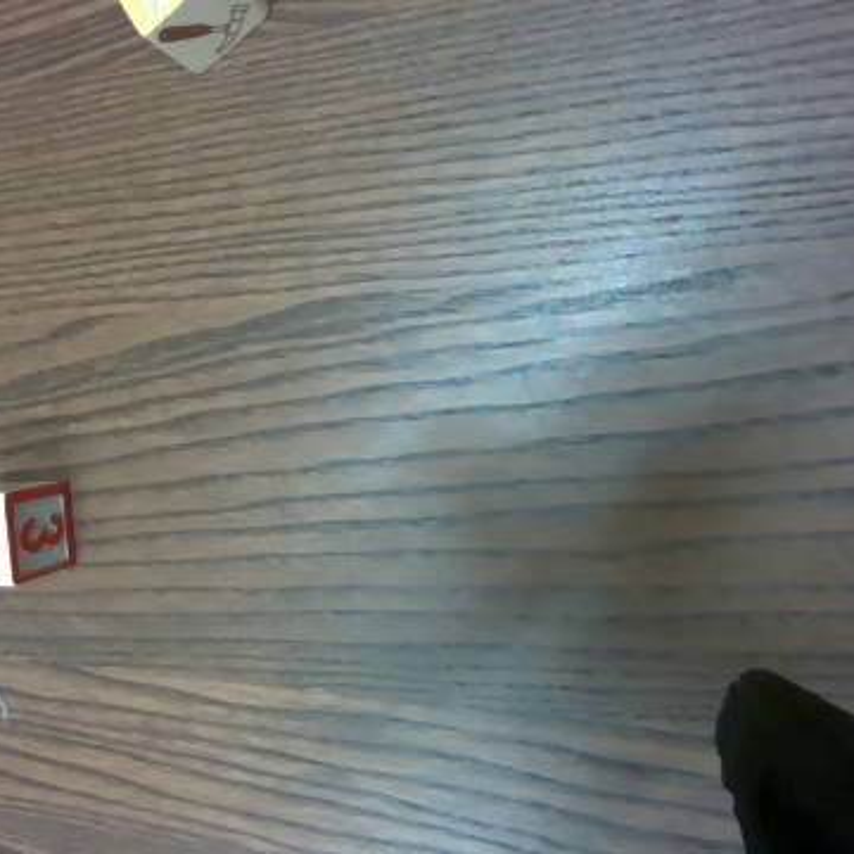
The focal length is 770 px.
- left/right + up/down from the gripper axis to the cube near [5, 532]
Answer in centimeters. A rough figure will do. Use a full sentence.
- It's 11 centimeters left and 6 centimeters down in the gripper's frame.
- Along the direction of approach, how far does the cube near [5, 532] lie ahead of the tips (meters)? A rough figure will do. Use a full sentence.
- The fingertips would come level with the cube near [5, 532] after a forward move of 0.13 meters.
